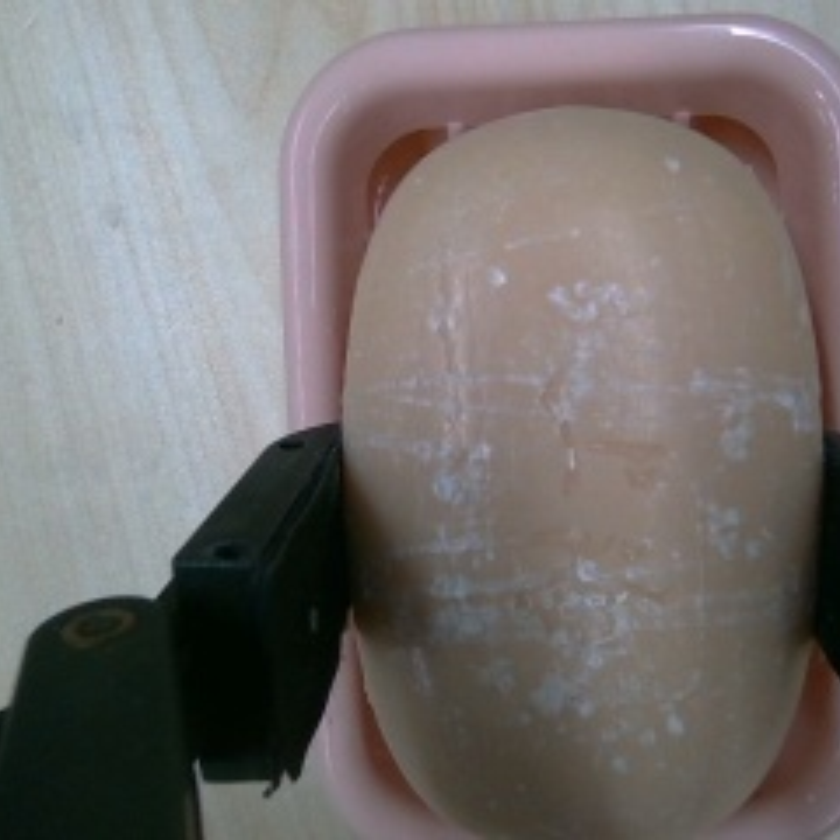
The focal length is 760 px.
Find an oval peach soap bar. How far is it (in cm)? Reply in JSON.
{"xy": [579, 414], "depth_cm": 7.2}
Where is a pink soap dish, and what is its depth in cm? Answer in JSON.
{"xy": [729, 75], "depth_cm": 10.6}
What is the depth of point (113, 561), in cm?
14.3
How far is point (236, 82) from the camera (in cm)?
13.8
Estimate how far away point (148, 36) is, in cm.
13.8
